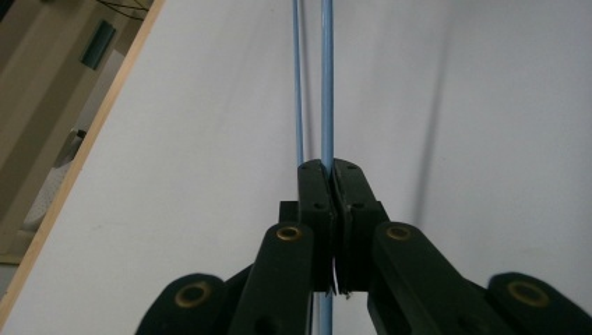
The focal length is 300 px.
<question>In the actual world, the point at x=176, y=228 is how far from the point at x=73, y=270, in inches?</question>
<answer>5.6</answer>
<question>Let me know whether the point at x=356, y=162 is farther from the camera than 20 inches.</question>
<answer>no</answer>
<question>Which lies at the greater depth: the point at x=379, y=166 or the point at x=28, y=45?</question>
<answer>point at x=28, y=45</answer>
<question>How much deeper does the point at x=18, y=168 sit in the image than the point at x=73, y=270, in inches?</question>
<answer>31.9</answer>
